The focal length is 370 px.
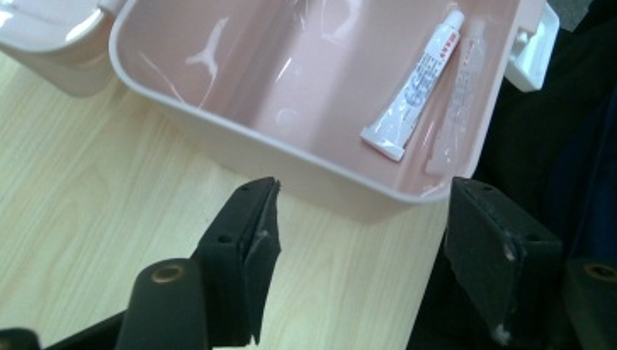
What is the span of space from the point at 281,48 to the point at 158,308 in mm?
259

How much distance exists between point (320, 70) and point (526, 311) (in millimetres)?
244

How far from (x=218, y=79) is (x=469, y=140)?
7.44 inches

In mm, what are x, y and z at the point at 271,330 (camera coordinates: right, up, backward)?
(-25, -104, -244)

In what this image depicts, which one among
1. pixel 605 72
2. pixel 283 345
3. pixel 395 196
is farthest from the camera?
pixel 605 72

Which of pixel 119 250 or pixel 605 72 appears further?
pixel 605 72

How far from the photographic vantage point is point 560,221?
310 mm

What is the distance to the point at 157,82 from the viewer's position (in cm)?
19.1

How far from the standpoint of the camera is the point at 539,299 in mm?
69

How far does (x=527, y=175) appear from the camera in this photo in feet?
1.099

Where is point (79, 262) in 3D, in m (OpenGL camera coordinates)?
(-0.153, -0.059, -0.252)

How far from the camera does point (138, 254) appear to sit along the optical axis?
25.4 centimetres

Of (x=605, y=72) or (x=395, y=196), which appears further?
(x=605, y=72)

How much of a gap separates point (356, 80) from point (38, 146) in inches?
9.26

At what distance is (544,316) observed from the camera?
70mm

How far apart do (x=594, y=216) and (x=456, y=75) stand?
166 millimetres

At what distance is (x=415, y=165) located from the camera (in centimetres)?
26.7

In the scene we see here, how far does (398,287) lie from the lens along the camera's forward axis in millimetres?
252

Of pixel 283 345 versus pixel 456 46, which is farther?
pixel 456 46

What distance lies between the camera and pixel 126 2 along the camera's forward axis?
159 mm

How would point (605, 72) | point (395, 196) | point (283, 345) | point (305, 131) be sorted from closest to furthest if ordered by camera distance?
point (395, 196)
point (283, 345)
point (305, 131)
point (605, 72)

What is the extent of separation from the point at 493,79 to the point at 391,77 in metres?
0.138

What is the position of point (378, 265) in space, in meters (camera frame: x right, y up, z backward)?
(0.049, -0.064, -0.255)
